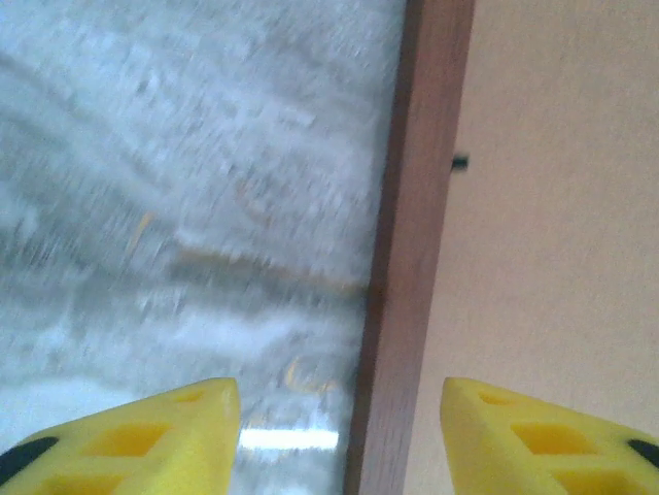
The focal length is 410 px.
Check whether the distance from the camera to the spot at pixel x=389, y=473 exceeds 20 cm. (yes/no)
no
Tell which is farther away: the spot at pixel x=302, y=283 or the spot at pixel x=557, y=338.
spot at pixel x=557, y=338
Quick one: depth of the spot at pixel x=322, y=362, in cm? Leave out the unit.
13.3
Is the spot at pixel x=484, y=292 nearer the camera than the spot at pixel x=188, y=178 is? (yes/no)
no
If I'm looking through this camera, how far away is the spot at pixel x=531, y=139, in cm? Leave out the unit.
13.5
